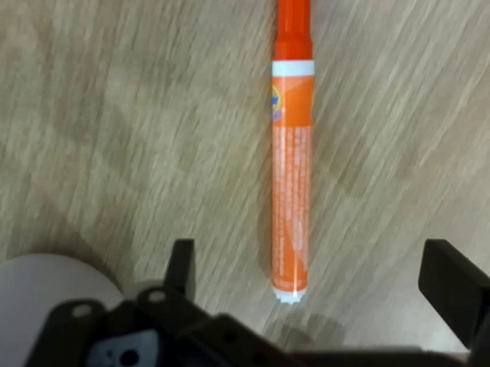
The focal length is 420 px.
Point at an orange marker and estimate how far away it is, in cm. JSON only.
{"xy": [294, 55], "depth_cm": 15.3}
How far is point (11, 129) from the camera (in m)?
0.174
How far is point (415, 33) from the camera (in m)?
0.165
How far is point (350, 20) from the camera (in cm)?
16.3
